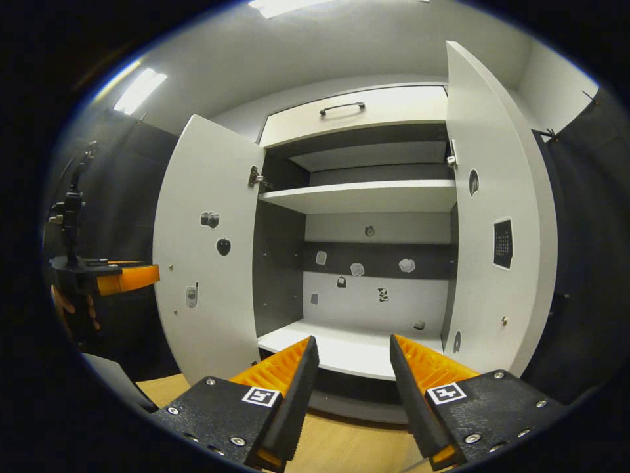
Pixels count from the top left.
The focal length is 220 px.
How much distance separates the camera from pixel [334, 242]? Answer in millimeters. 653 mm
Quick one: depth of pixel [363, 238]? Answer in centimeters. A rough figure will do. 62 cm
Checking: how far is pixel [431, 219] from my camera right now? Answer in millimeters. 529 mm
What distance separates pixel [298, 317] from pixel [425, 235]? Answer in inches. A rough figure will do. 21 in
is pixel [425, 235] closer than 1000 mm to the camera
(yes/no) Yes
